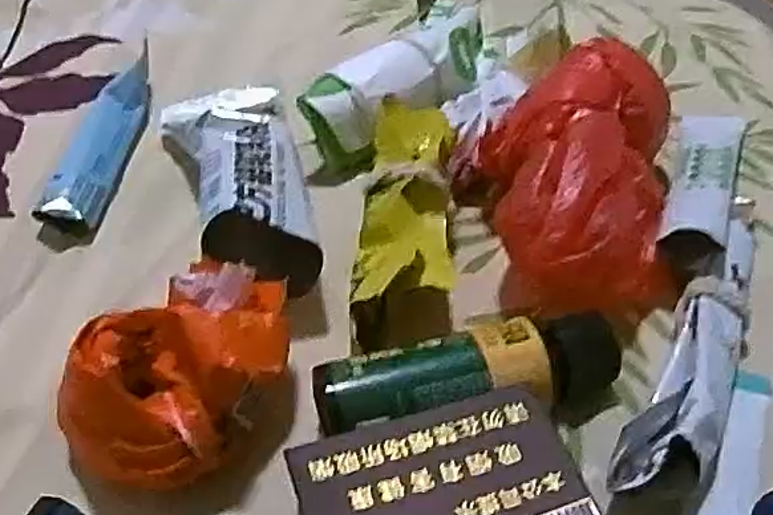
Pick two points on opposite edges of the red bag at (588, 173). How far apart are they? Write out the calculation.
Real span: about 4.9 cm
Opposite edges: (482, 173), (656, 173)
Span in the image = 656 - 482 = 174 px
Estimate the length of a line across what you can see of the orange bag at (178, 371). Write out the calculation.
Real span: about 3.7 cm
Opposite edges: (145, 309), (225, 457)
Span in the image = sqrt((225 - 145)^2 + (457 - 309)^2) = 168 px
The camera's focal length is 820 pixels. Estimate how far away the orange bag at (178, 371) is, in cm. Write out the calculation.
Distance = focal length * real span / span in the image = 820 * 3.7 / 168 = 18.1 cm
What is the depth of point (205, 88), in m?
0.29
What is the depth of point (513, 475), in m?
0.16
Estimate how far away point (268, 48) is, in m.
0.32
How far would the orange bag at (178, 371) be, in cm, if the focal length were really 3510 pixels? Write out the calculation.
Distance = focal length * real span / span in the image = 3510 * 3.7 / 168 = 77.3 cm
